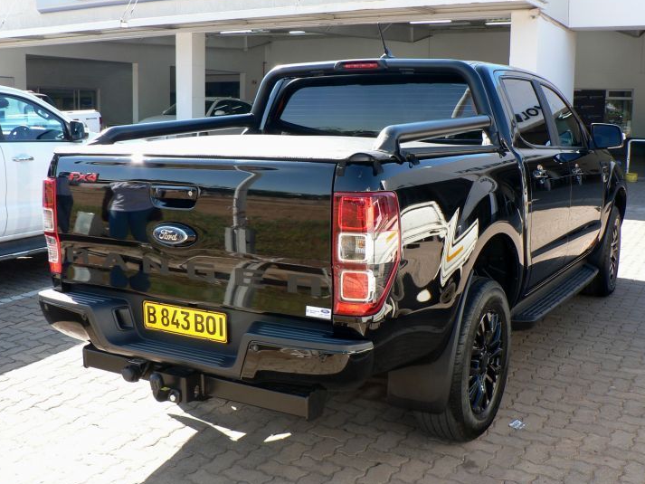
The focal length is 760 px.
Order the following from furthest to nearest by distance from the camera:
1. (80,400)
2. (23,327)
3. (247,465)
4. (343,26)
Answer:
1. (343,26)
2. (23,327)
3. (80,400)
4. (247,465)

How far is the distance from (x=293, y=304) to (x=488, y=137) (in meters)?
1.79

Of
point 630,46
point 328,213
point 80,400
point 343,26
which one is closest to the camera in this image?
point 328,213

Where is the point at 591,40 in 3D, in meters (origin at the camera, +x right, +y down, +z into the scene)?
(9.29, -6.98, 26.49)

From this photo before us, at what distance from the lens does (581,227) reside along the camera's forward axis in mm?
5649

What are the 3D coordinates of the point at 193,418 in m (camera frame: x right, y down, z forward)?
(-0.72, 0.98, 4.22)

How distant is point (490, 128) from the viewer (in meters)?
4.26

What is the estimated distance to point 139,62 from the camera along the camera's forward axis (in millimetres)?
26094

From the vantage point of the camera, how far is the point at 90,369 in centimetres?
496

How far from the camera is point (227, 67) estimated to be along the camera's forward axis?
27.7 m

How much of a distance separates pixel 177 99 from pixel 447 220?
1584 centimetres

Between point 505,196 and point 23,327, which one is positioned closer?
point 505,196

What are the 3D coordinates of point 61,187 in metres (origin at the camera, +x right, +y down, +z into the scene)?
(-1.26, -0.26, 3.69)

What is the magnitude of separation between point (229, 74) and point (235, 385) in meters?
26.7

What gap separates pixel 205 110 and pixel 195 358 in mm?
17965

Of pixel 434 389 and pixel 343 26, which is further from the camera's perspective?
pixel 343 26

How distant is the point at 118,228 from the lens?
3.50m

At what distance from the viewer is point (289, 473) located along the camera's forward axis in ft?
11.8

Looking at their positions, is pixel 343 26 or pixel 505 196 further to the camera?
pixel 343 26

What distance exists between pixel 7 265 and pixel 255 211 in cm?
558

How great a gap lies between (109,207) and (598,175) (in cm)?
401

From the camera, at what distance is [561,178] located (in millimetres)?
5063

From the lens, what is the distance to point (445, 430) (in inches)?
148
